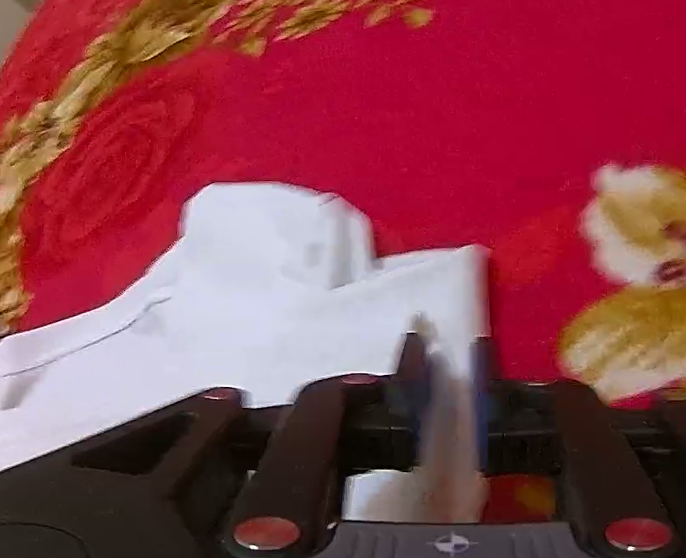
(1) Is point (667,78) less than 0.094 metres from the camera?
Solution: Nope
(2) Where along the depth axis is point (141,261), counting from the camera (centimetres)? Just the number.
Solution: 36.2
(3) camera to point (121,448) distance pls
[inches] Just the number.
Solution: 3.3
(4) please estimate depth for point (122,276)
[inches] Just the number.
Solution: 14.5
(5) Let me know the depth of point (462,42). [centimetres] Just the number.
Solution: 29.4
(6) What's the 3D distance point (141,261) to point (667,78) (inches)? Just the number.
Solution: 11.6
